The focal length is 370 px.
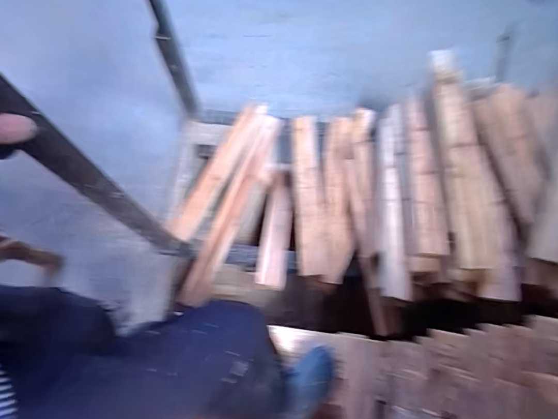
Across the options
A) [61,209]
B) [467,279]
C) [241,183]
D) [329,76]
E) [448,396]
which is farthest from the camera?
[329,76]

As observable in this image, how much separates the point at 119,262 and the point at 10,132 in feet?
2.955

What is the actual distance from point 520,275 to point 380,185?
1.233ft

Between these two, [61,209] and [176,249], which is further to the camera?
[61,209]

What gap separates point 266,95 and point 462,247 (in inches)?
35.53

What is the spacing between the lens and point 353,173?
104.1 cm

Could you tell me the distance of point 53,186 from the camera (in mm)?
1229

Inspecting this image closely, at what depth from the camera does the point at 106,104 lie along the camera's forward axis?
1.319 meters

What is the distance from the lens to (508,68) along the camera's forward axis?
1488mm

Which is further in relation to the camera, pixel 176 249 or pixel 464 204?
pixel 176 249

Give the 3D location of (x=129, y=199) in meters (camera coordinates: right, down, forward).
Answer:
(-0.286, -0.018, 0.701)

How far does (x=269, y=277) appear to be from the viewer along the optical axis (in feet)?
3.410

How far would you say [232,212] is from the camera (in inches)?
41.62

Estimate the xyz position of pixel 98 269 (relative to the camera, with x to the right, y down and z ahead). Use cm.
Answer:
(-59.8, 19.8, 121.2)

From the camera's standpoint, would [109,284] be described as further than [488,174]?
Yes

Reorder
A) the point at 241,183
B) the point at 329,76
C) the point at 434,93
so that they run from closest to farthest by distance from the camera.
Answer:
the point at 434,93 → the point at 241,183 → the point at 329,76

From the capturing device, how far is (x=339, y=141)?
3.622 ft

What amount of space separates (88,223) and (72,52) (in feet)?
1.944

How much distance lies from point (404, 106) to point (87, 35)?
3.396ft

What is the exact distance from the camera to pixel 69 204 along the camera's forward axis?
1.209 meters

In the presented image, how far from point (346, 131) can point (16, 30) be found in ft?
4.006

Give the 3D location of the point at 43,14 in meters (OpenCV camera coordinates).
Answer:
(-0.792, -0.655, 1.230)

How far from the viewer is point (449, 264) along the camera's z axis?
815 mm
